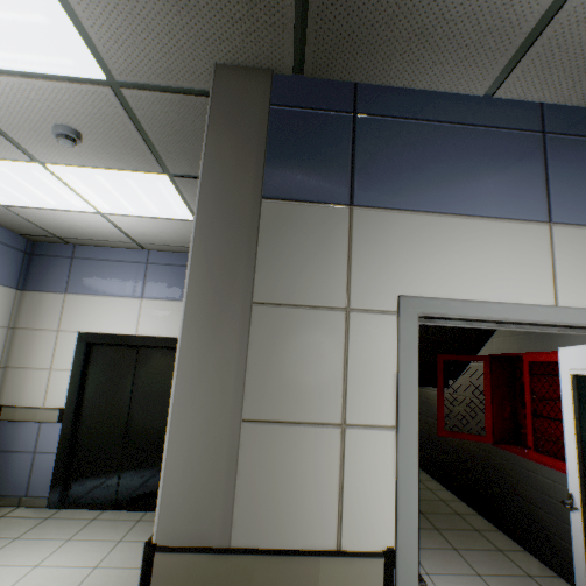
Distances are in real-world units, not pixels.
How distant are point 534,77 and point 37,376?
5881 millimetres

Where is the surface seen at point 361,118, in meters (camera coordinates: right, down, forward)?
(0.35, -0.89, 1.86)

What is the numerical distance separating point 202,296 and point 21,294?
15.6 feet

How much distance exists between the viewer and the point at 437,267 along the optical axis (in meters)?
1.72

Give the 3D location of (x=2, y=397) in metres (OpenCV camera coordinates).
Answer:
(-3.62, 1.31, 4.93)

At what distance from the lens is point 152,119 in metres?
2.36

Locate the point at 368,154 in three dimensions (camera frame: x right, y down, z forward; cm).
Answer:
(38, -69, 182)

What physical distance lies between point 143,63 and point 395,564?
2553 millimetres

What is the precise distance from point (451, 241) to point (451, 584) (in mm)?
3314

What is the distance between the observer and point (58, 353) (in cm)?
504

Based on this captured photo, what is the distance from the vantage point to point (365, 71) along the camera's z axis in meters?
1.82

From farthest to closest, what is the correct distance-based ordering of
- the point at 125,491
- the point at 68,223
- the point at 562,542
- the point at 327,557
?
1. the point at 125,491
2. the point at 68,223
3. the point at 562,542
4. the point at 327,557

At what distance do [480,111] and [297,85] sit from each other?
3.15 ft

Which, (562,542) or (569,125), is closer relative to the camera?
(569,125)

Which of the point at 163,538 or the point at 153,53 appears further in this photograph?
the point at 153,53

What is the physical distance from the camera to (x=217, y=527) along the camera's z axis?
1.48 meters

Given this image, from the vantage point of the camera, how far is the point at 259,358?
1631 millimetres

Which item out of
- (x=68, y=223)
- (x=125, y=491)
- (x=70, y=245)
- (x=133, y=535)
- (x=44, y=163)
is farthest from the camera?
(x=70, y=245)

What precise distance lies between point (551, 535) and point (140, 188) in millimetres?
5153

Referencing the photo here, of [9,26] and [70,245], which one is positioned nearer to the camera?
[9,26]

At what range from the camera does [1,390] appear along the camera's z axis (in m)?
4.95

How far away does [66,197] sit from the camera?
12.1 feet

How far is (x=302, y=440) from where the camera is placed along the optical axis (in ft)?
5.15
